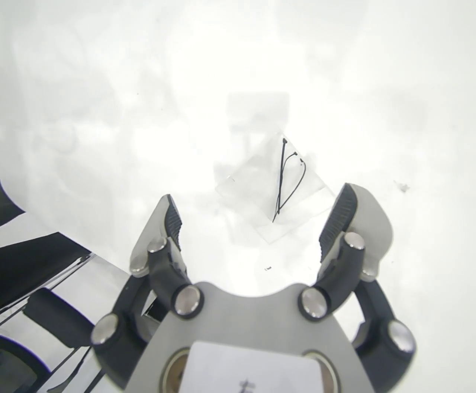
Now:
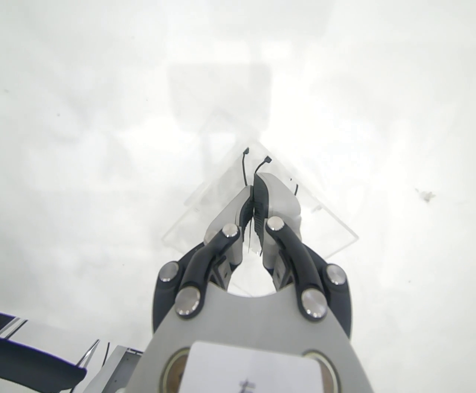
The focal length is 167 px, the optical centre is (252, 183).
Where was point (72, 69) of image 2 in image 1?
[177, 85]
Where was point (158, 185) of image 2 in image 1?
[211, 160]
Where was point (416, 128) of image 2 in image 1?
[392, 136]
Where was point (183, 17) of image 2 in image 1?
[246, 61]
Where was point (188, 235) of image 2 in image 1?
[224, 200]
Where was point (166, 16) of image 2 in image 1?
[236, 60]
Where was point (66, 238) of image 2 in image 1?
[144, 192]
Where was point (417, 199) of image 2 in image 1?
[395, 189]
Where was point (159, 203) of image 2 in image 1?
[209, 174]
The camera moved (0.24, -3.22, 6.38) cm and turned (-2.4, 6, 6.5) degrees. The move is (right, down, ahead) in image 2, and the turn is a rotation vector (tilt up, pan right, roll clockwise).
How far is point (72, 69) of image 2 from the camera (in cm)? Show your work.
Match in image 1: (177, 85)
Lens distortion: small
Without the rotation = (177, 85) rotated by (2.4, -6, -6.5) degrees = (140, 80)
Parallax in x = 140 − 72 = 68 px
Pixels from centre = 140 − 252 = -112 px
Depth = (focal length × move right − pixels from centre × move ahead) / parallax = (167 × 0.24 − (-112) × 6.38) / 68 = (40.08 − (-714.56)) / 68 = 754.64 / 68 = 11.1 cm
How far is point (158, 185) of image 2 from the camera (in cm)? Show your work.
Match in image 1: (211, 160)
Lens distortion: small
Without the rotation = (211, 160) rotated by (2.4, -6, -6.5) degrees = (189, 158)
Parallax in x = 189 − 158 = 31 px
Pixels from centre = 189 − 252 = -63 px
Depth = (focal length × move right − pixels from centre × move ahead) / parallax = (167 × 0.24 − (-63) × 6.38) / 31 = (40.08 − (-401.94)) / 31 = 442.02 / 31 = 14.3 cm
